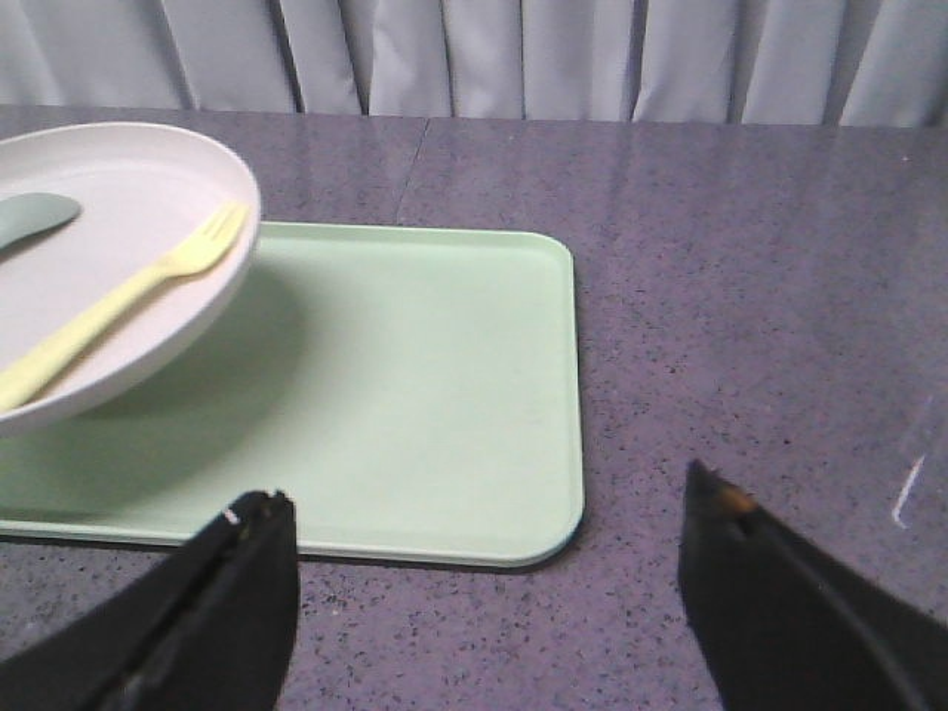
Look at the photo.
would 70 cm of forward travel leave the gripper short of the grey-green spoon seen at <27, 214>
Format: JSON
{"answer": false}
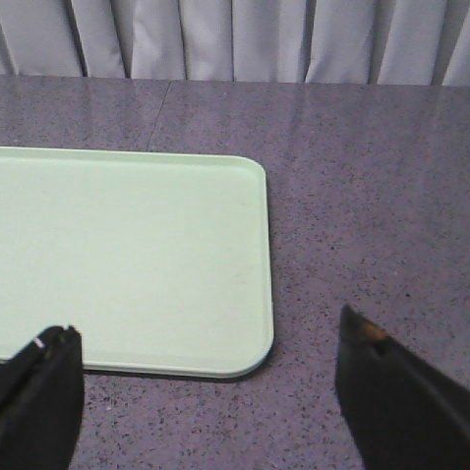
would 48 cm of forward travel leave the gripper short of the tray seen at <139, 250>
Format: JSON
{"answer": false}
